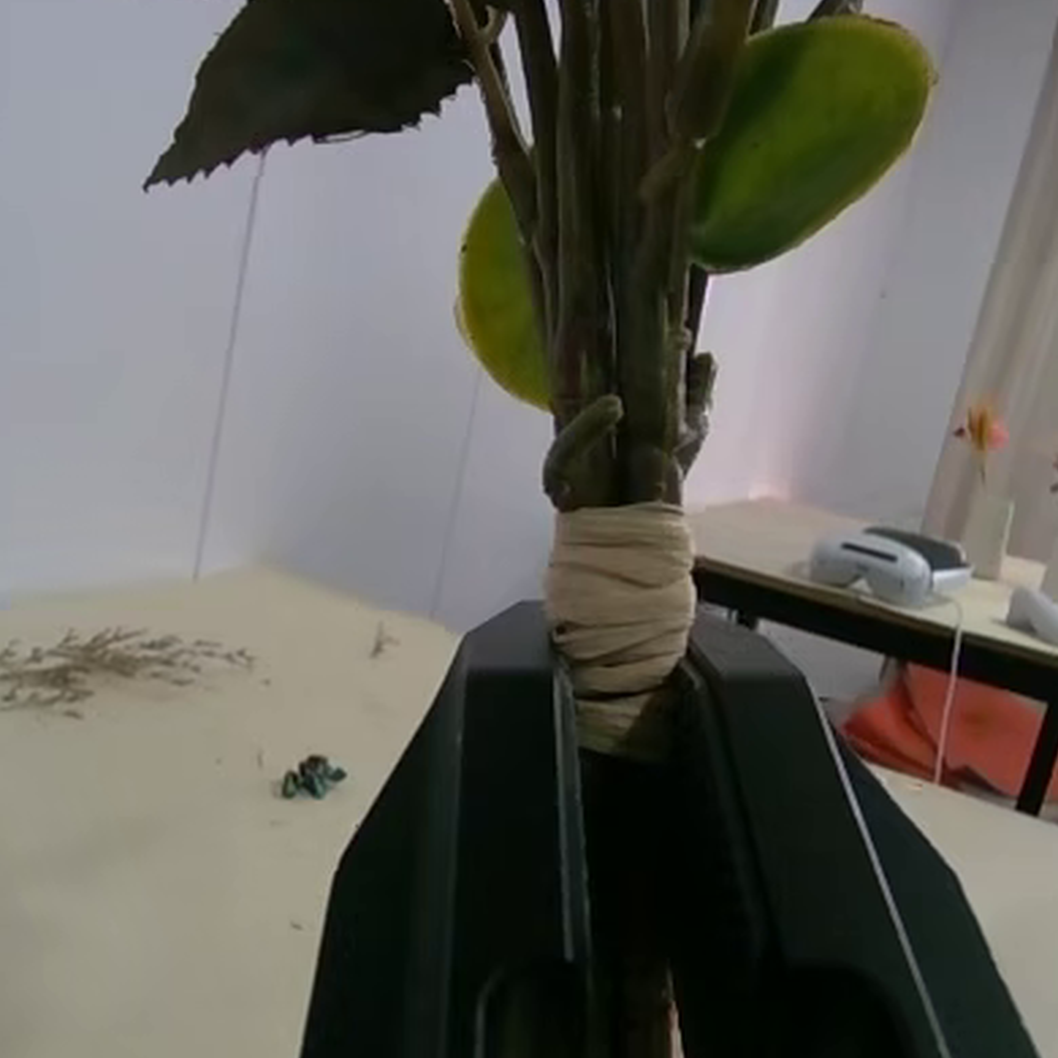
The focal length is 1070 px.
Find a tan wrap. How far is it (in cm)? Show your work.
Position in the image: (619, 611)
Edge pixels: (615, 509), (626, 739)
Span in pixels = √((626 − 615)² + (739 − 509)²) = 230 px
Real span ≈ 1.8 cm
Depth = focal length × real span / span in pixels = 1070 × 1.8 / 230 = 8.4 cm
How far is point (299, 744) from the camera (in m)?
0.577
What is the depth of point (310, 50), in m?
0.108
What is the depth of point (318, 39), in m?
0.107
